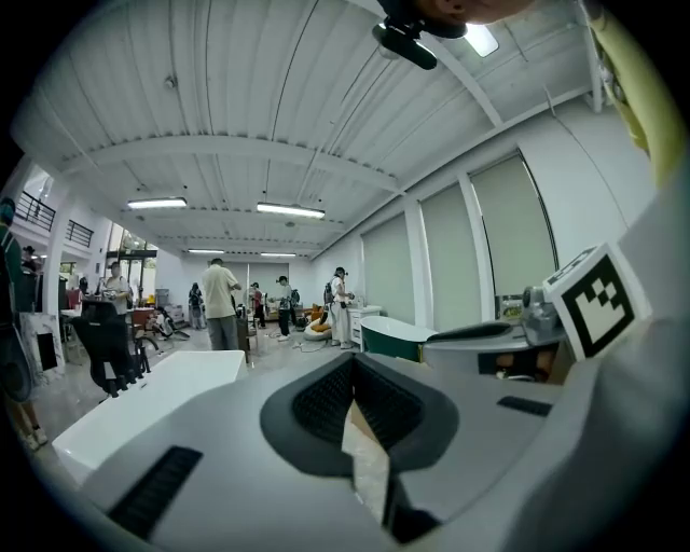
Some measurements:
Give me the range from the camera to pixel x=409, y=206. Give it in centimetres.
About 251.9 cm

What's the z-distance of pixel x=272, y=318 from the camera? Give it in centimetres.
About 613.3 cm

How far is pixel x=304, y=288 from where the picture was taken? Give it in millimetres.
About 5824 mm

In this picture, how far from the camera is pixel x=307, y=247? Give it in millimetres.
About 5363 mm

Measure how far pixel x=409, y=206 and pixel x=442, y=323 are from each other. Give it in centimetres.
About 195.4 cm

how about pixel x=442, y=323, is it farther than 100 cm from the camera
Yes

